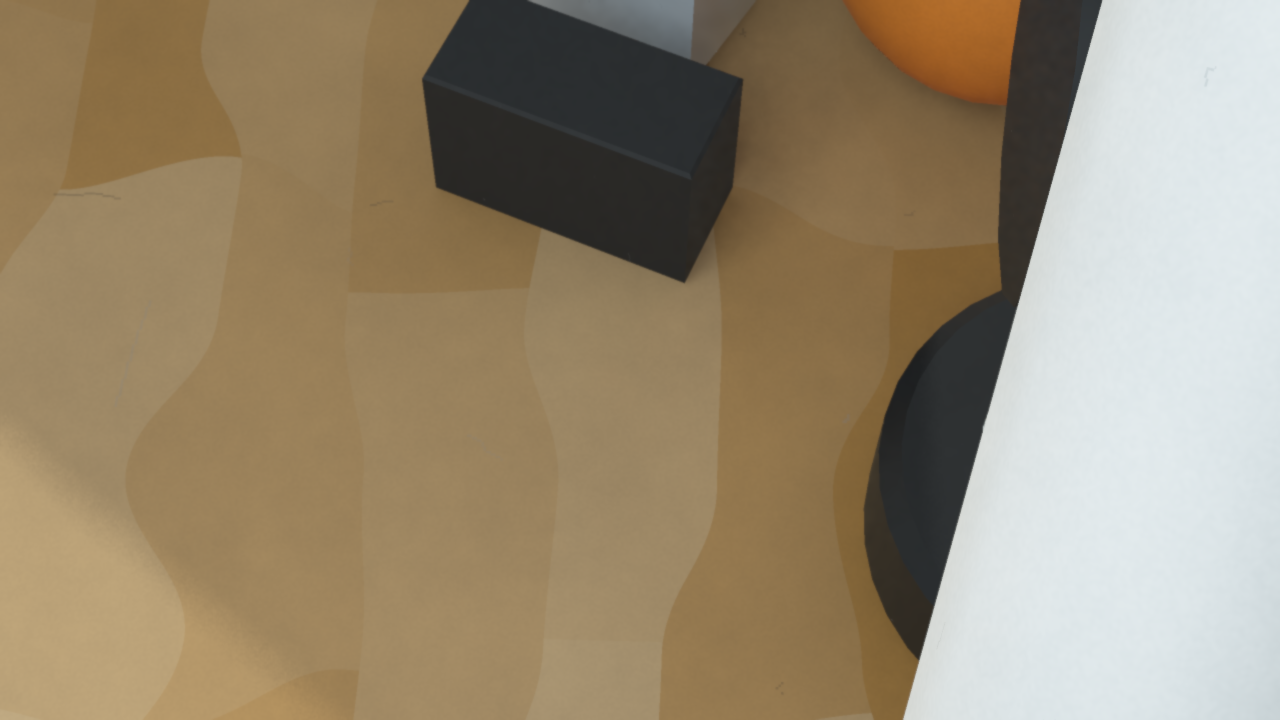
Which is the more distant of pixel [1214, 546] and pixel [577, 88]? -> pixel [577, 88]
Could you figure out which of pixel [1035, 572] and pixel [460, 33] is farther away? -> pixel [460, 33]
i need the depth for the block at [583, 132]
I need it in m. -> 0.430 m
